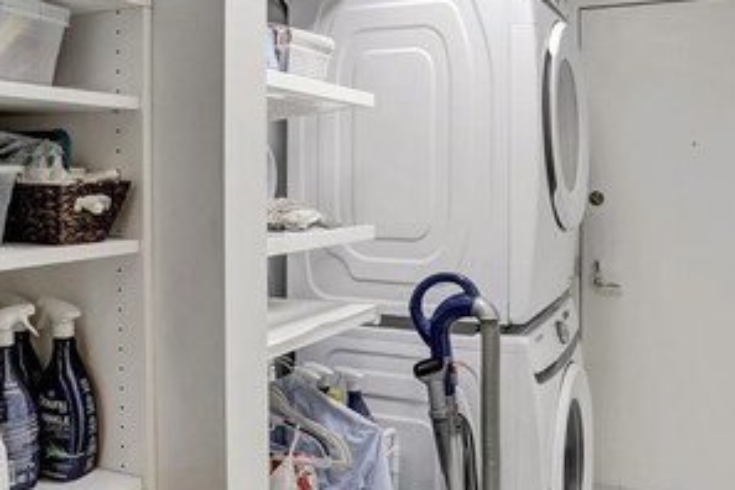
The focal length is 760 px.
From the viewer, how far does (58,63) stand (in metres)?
1.13

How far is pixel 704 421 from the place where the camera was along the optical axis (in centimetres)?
345

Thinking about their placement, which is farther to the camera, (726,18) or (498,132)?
(726,18)

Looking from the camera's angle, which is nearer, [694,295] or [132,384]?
[132,384]

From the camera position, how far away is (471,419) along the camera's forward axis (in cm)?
211

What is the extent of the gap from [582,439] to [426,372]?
0.92 meters

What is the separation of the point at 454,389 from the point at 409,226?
0.47 metres

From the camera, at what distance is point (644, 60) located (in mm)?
3340

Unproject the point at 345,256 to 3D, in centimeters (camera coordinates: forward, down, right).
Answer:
(226, 3, -7)

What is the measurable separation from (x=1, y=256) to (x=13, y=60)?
0.91 ft

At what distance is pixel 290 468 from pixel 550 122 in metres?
1.14

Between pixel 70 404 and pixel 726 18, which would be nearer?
pixel 70 404

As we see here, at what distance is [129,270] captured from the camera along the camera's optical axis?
44.7 inches

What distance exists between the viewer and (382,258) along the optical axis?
2.21 metres

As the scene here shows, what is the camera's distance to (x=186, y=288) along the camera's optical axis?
3.65ft

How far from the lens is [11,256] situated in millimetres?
918

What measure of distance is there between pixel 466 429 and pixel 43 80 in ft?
4.56

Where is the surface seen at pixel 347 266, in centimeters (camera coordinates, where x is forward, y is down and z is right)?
(227, 5, -6)

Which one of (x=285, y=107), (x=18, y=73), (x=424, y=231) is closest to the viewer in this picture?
(x=18, y=73)

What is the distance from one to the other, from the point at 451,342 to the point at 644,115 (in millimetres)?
1833

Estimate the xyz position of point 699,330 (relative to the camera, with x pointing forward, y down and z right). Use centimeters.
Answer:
(340, 36, 143)

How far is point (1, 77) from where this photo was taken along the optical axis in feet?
3.21

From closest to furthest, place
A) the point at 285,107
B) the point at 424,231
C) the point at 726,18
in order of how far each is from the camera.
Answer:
the point at 285,107
the point at 424,231
the point at 726,18
